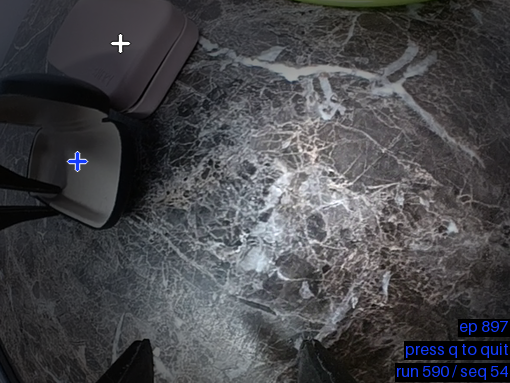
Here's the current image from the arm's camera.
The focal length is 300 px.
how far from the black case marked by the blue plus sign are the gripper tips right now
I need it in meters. Right now, the black case marked by the blue plus sign is 0.165 m from the gripper tips.
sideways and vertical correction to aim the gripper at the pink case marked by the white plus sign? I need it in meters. The gripper is lined up with the pink case marked by the white plus sign once it moves 0.059 m to the left and 0.107 m up.
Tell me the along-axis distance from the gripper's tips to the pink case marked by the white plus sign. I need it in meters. Measured along the approach axis, the fingertips are short of the pink case marked by the white plus sign by 0.108 m.
